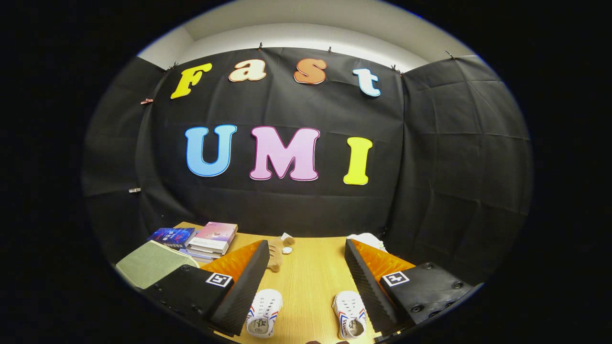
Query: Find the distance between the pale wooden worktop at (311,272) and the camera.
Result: 46.5 centimeters
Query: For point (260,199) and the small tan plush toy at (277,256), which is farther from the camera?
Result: point (260,199)
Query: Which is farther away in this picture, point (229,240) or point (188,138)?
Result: point (188,138)
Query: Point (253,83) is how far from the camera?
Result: 73.3 centimeters
